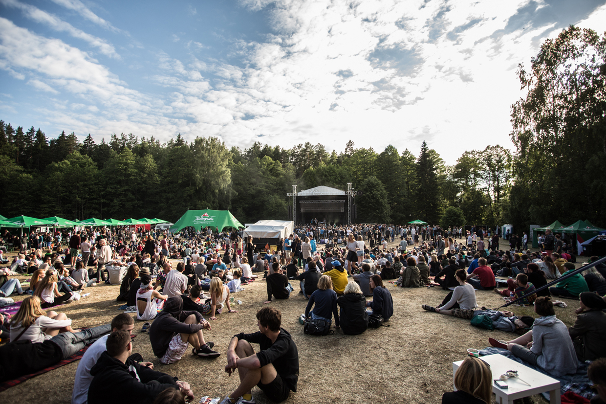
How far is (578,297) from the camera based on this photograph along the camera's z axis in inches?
256

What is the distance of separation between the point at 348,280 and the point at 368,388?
4906 millimetres

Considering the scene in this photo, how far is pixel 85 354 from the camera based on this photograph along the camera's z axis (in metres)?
2.49

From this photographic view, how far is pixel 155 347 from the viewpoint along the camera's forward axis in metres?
3.55

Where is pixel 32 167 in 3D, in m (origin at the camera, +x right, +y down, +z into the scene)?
(-44.08, -5.62, 45.69)

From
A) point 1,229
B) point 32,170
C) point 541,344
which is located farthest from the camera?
point 32,170

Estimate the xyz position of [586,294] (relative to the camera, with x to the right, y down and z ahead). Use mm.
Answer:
(3154, 1031, 3117)

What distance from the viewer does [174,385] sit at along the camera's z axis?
2570 millimetres

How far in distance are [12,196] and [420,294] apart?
5084 cm

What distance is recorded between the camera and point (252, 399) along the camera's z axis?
2.69 metres

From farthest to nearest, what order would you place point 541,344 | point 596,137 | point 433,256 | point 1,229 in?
point 1,229 > point 596,137 > point 433,256 > point 541,344

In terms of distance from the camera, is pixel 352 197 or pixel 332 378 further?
pixel 352 197

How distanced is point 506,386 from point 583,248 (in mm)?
17391

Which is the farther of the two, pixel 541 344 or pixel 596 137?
pixel 596 137

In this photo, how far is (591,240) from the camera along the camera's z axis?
44.3 ft

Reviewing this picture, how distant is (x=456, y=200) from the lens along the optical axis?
42156 mm

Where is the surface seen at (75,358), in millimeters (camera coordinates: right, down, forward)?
(-3045, 2092, 3738)

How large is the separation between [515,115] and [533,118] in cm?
112

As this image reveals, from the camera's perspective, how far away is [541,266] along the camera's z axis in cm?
734

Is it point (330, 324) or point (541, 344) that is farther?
point (330, 324)

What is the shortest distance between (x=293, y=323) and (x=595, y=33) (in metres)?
23.7

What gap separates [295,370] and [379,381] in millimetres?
1078

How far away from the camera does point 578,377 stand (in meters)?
2.95
